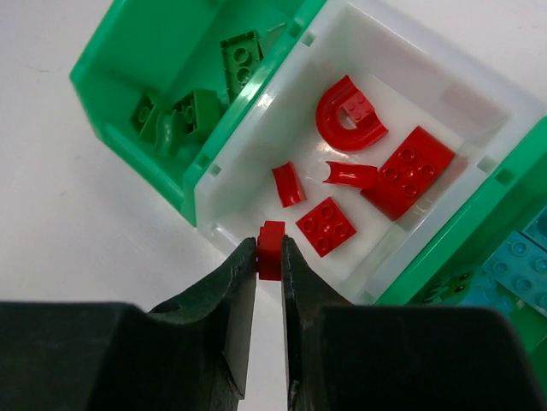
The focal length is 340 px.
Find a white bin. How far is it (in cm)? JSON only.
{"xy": [444, 81], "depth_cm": 17.6}
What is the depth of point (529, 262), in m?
0.203
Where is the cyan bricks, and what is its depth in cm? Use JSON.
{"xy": [521, 257], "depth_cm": 20.4}
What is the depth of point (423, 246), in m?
0.169
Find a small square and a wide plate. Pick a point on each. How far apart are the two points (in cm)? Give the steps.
Small square: at (326, 226), depth: about 23.8 cm
Wide plate: at (408, 171), depth: about 22.4 cm
Offset in the image plane: about 6.5 cm
Depth offset = 23.8 - 22.4 = 1.4 cm
Straight-line distance = sqrt(offset in the image plane^2 + depth offset^2) = sqrt(6.5^2 + 1.4^2) = 6.6 cm
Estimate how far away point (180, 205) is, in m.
0.248
